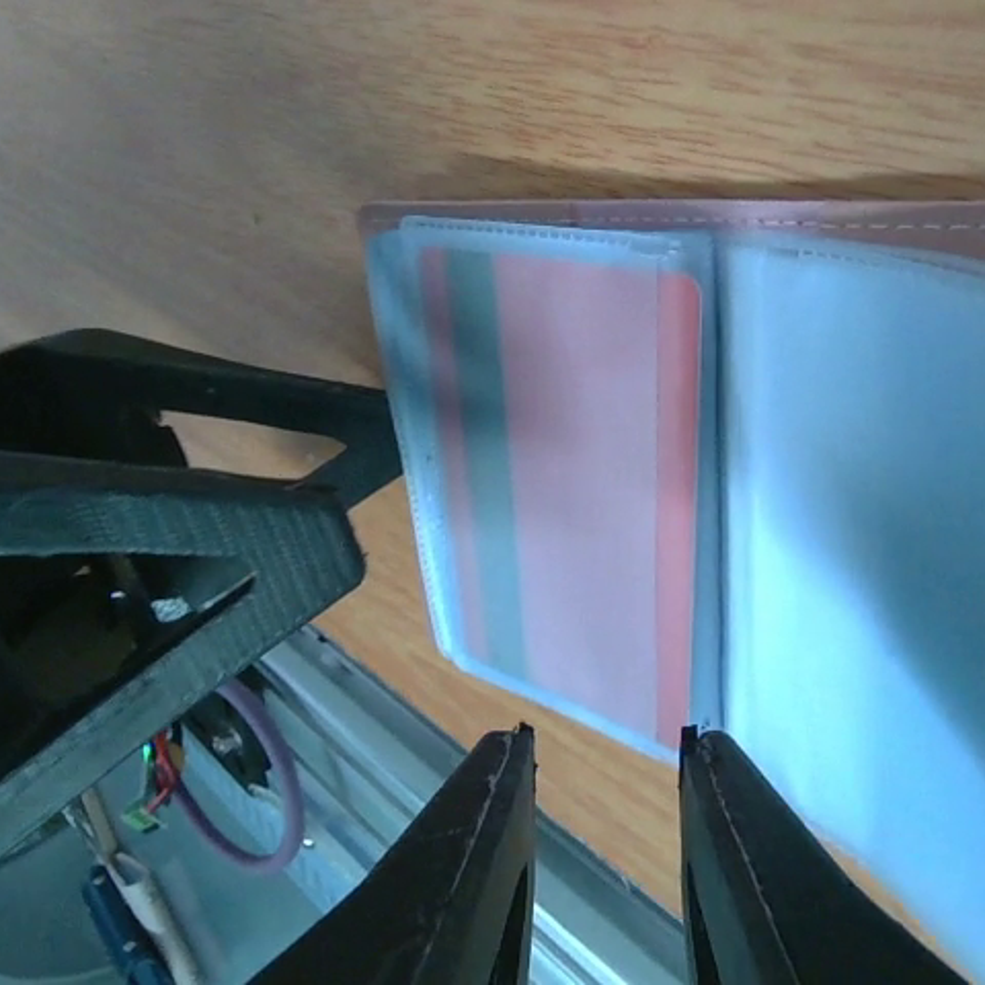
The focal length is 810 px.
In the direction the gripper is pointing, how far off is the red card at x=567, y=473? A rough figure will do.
5 centimetres

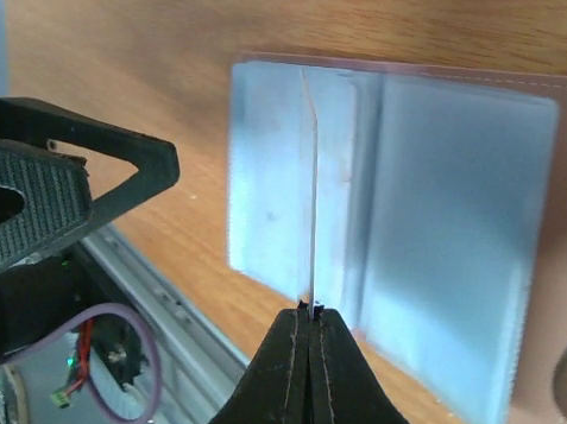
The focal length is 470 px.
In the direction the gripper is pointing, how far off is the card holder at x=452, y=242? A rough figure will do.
4 centimetres

